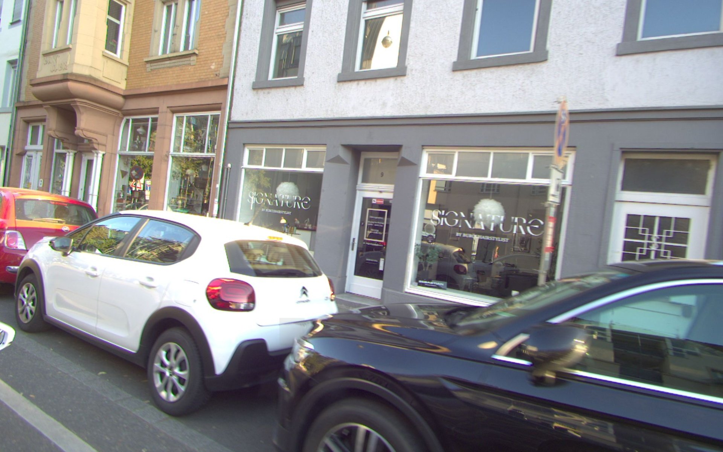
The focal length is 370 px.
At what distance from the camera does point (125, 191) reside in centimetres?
1148

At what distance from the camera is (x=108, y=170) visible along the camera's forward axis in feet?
36.8

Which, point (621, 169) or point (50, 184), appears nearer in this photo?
point (621, 169)

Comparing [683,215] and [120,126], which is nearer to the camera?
[683,215]

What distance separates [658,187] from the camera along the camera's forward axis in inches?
201

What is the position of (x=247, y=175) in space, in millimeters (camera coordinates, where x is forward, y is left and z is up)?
(8923, 2783, 1396)

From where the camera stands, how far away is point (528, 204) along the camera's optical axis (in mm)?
10620

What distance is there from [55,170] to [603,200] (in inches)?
659

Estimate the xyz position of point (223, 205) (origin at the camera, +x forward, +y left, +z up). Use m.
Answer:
(8.85, 3.33, 0.69)

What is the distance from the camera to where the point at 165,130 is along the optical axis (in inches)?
397

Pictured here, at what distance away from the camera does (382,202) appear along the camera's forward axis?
24.7 ft

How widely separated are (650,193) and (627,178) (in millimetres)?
350

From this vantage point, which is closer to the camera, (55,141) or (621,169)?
(621,169)

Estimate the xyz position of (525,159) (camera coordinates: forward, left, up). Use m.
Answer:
(5.89, -2.57, 1.17)

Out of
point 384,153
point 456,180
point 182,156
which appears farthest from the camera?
point 182,156

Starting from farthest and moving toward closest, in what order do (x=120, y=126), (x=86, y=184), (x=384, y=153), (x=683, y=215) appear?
1. (x=86, y=184)
2. (x=120, y=126)
3. (x=384, y=153)
4. (x=683, y=215)

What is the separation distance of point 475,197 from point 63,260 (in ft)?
33.0

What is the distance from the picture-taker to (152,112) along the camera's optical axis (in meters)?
10.5

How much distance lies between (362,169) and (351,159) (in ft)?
1.51

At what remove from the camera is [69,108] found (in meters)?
11.0

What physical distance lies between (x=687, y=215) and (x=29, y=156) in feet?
65.4

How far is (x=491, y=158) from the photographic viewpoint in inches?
239

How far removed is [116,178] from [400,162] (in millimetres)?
9460
